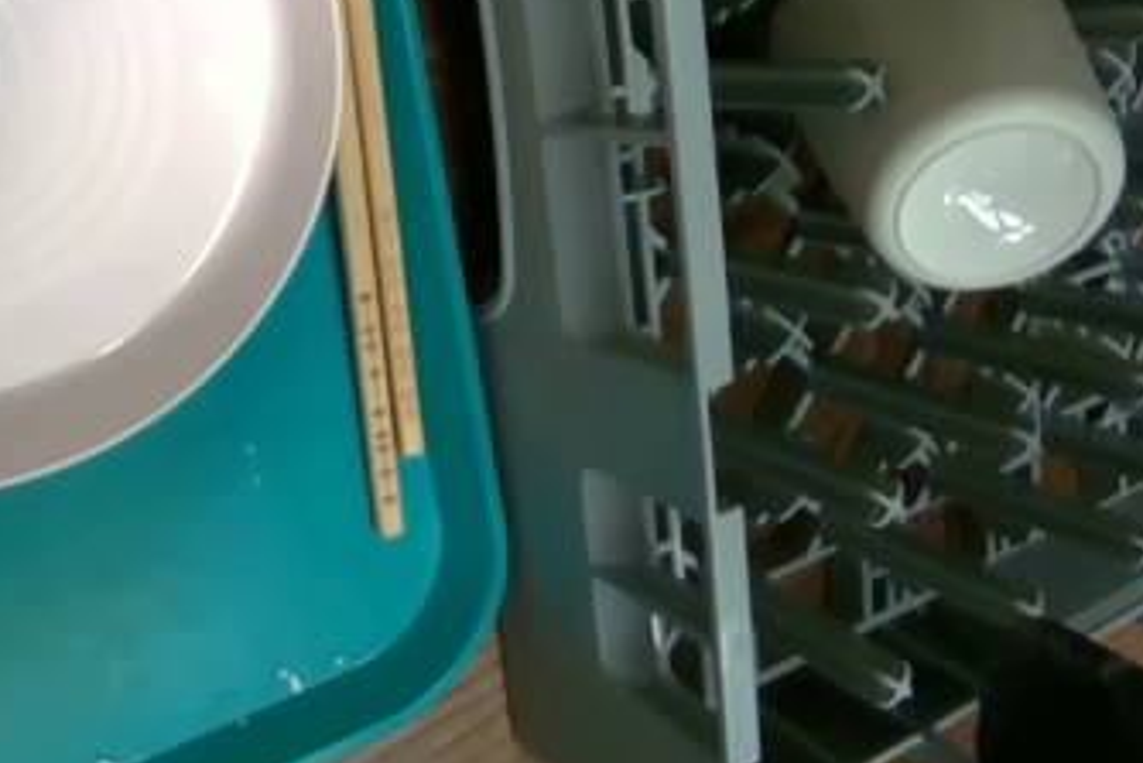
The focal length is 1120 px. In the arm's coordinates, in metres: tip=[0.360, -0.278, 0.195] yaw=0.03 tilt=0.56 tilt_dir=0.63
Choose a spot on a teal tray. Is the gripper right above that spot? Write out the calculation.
Teal tray: pixel (183, 627)
Going straight down, the gripper lands at: (79, 295)
Gap right in the picture ~ 0.024 m
Gap up in the picture ~ -0.093 m
Picture right, in the arm's axes = (cos(yaw), sin(yaw)) = (cos(0.03), sin(0.03)) = (1.000, 0.030)
Picture up, in the arm's axes = (-sin(yaw), cos(yaw)) = (-0.030, 1.000)
Move = gap right * picture right + gap up * picture up = 0.024 * (1.000, 0.030) + (-0.093) * (-0.030, 1.000) = (0.027, -0.092) m
New position = tip + move = (0.360, -0.278) + (0.027, -0.092) = (0.387, -0.370) m
Length of the move = sqrt(0.027**2 + (-0.092)**2) = 0.096 m
Lined up (within 0.02 m)? 0.096 >= 0.02, so no
